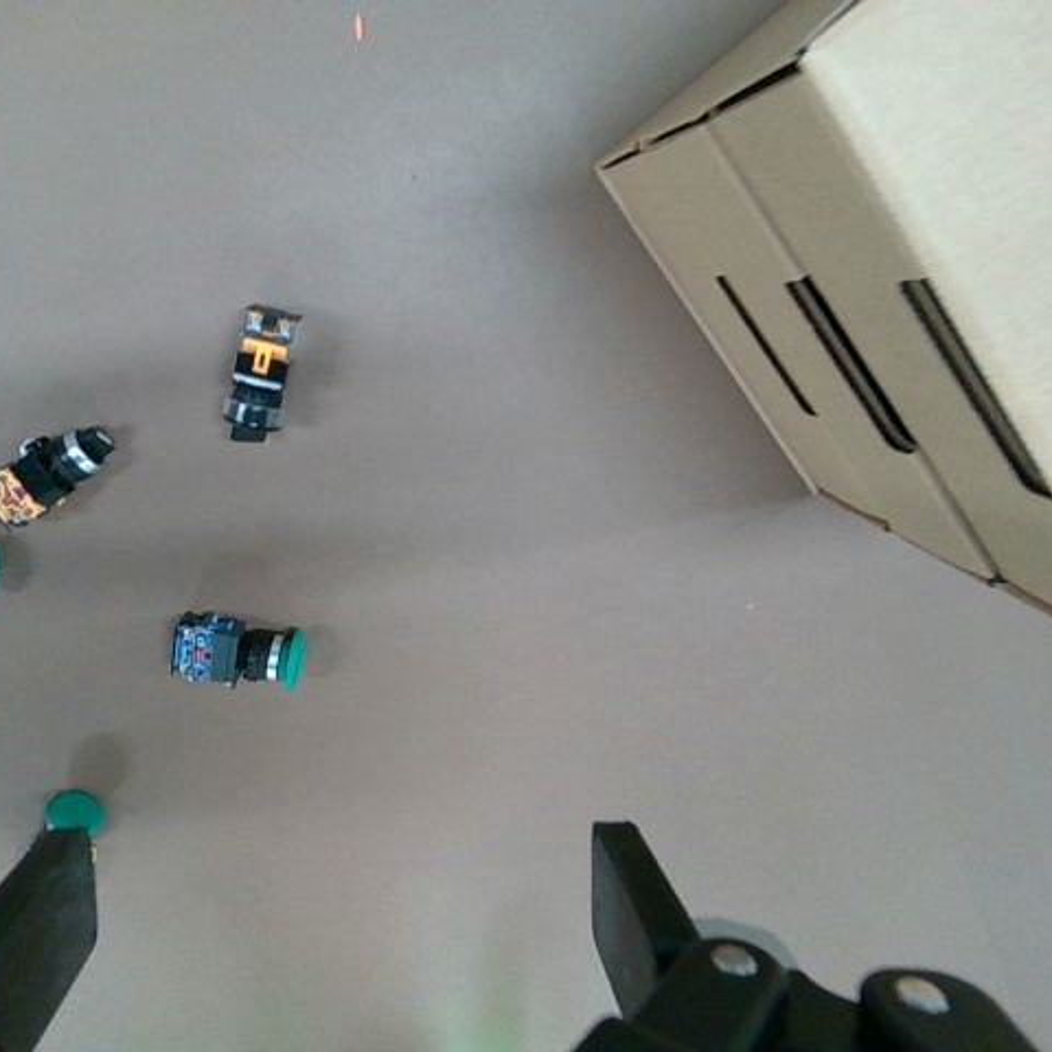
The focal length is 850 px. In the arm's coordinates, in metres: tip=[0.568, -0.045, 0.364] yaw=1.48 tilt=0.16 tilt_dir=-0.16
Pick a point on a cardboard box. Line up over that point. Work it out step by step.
Cardboard box: pixel (921, 286)
Going straight down, the gripper lands at: (381, 462)
Gap right in the picture ≈ 0.171 m
Gap up in the picture ≈ 0.102 m
Picture right, in the arm's axes = (cos(yaw), sin(yaw)) = (cos(1.48), sin(1.48)) = (0.091, 0.996)
Picture up, in the arm's axes = (-sin(yaw), cos(yaw)) = (-0.996, 0.091)
Move = gap right × picture right + gap up × picture up = 0.171 × (0.091, 0.996) + 0.102 × (-0.996, 0.091) = (-0.086, 0.180) m
Goal = tip + move = (0.568, -0.045) + (-0.086, 0.180) = (0.482, 0.135) m
Length of the move = √((-0.086)² + 0.180²) = 0.199 m
Lined up already (within 0.02 m)? 0.199 ≥ 0.02, so no
